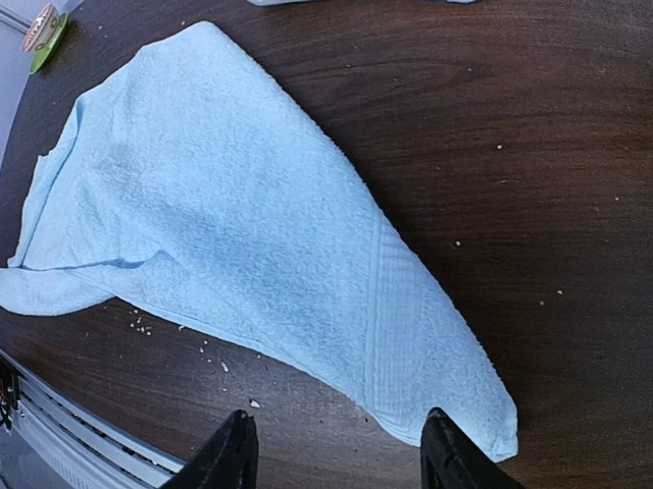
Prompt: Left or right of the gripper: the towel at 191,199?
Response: left

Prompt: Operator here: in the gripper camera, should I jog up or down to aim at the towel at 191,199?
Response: up

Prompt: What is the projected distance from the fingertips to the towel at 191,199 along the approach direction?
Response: 7 inches

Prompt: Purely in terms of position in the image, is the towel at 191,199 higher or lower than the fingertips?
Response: higher

